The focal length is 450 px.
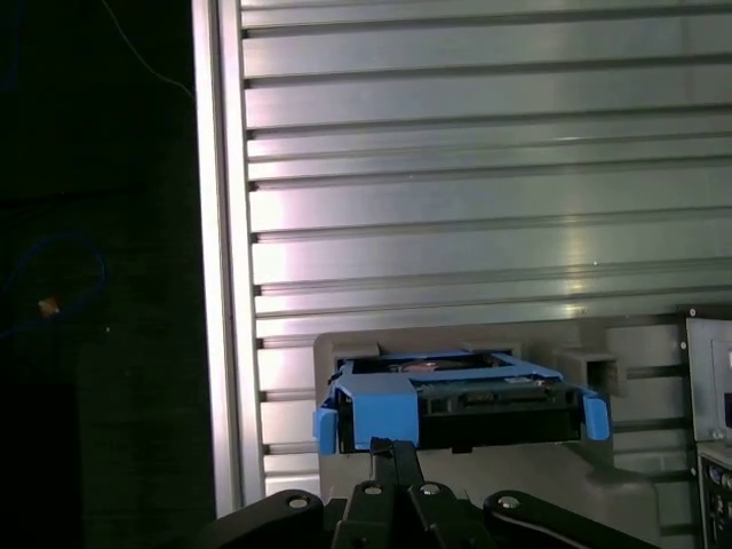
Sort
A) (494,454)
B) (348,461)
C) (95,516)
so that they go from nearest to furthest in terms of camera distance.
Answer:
(494,454) < (348,461) < (95,516)

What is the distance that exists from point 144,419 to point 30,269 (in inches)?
19.29

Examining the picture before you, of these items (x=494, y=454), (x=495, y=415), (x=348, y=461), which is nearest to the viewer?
(x=495, y=415)

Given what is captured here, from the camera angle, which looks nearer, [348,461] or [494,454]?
[494,454]

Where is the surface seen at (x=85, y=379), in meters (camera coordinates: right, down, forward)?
(-0.723, 0.255, 1.152)

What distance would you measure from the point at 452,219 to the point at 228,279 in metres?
0.177

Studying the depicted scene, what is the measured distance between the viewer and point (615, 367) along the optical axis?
29.7cm

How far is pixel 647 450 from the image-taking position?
338 millimetres

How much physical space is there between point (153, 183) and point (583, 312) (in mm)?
1133

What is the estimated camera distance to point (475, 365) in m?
0.284

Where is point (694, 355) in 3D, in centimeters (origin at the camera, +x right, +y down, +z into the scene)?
(24.4, 5.6, 33.2)

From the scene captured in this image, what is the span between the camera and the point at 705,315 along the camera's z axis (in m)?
0.317

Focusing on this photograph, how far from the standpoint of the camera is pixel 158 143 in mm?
1177

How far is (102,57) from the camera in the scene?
118.5cm

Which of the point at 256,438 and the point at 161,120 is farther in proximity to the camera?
the point at 161,120

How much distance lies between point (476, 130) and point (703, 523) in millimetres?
334

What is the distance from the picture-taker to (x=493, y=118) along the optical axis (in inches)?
13.62

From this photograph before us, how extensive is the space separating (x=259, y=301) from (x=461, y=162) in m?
0.186

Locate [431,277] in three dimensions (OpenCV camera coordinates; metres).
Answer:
(0.049, -0.002, 0.342)

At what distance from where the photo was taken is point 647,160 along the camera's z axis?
346mm

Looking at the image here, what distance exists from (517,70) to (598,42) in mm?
67

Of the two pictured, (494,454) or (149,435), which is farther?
(149,435)

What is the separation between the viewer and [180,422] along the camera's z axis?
1152 millimetres
